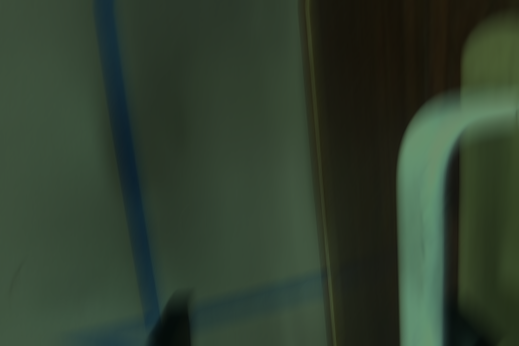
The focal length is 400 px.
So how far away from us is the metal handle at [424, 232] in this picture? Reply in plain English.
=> It's 115 mm away.
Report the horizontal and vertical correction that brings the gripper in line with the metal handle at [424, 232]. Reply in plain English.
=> 29 mm to the right and 43 mm up, then it's aligned.
